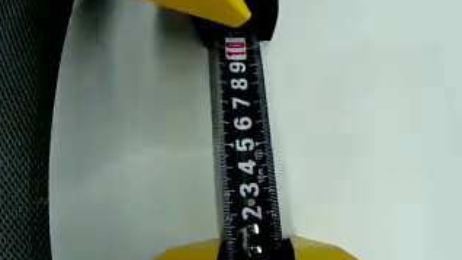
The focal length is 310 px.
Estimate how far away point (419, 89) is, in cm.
14.6
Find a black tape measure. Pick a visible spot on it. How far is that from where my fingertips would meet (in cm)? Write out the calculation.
Where the fingertips would meet: pixel (256, 236), depth ≈ 12.5 cm
Black tape measure: pixel (246, 180), depth ≈ 12.3 cm
Ahead = object depth − fingertip depth = 12.3 − 12.5 = -0.2 cm
Right of the fingertips ≈ -0.4 cm
Down from the fingertips ≈ -2.7 cm
Distance = √(ahead² + right² + down²) = √((-0.2)² + (-0.4)² + (-2.7)²) = 2.7 cm
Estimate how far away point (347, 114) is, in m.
0.14
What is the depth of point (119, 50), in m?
0.17
